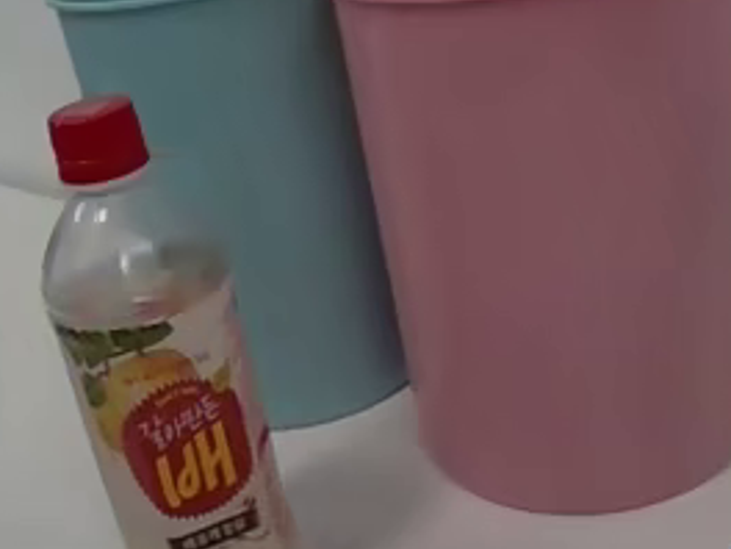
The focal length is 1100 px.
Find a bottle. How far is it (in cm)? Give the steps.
Pixel: (148, 328)
Edges: (74, 393), (240, 338)
Size in pixels = √((240 - 74)² + (393 - 338)²) = 175 px
Actual size ≈ 6.3 cm
Depth = focal length × actual size / size in pixels = 1100 × 6.3 / 175 = 39.6 cm
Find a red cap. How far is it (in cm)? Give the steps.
Pixel: (95, 137)
Edges: (53, 151), (139, 129)
Size in pixels = √((139 - 53)² + (151 - 129)²) = 89 px
Actual size ≈ 3.0 cm
Depth = focal length × actual size / size in pixels = 1100 × 3.0 / 89 = 37.1 cm
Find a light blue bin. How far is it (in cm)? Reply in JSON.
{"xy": [239, 81], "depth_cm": 46.3}
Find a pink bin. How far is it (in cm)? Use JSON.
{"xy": [557, 162], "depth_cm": 38.0}
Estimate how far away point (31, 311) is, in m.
0.730
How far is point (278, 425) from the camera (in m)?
0.547
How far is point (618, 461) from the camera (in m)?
0.436
